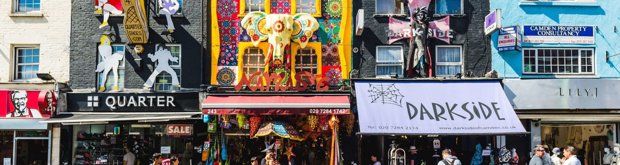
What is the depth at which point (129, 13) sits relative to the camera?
1302 cm

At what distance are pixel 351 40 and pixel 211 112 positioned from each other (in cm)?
473

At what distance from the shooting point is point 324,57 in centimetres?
1415

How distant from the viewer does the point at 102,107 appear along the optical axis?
13883 millimetres

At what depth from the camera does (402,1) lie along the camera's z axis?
1432 centimetres

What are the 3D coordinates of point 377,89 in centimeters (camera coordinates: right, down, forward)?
(196, 21, 1359)

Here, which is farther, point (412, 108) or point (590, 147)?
point (590, 147)

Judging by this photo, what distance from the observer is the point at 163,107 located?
13852 mm

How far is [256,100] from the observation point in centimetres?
1316

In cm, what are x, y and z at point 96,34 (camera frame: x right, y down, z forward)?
(-651, -145, 1417)

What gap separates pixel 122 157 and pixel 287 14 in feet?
21.8

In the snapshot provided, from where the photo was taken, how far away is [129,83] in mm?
14094

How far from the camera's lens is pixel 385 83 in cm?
1384

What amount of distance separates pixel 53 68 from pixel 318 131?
826 cm

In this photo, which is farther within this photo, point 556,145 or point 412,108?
point 556,145

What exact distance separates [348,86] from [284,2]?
327cm

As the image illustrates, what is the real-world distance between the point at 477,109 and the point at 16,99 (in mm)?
13367

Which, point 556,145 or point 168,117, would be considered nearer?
point 168,117

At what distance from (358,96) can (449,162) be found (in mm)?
4038

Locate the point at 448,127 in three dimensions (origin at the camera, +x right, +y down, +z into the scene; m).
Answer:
(3.71, 1.21, 12.48)

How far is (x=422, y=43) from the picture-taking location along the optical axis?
45.6 feet
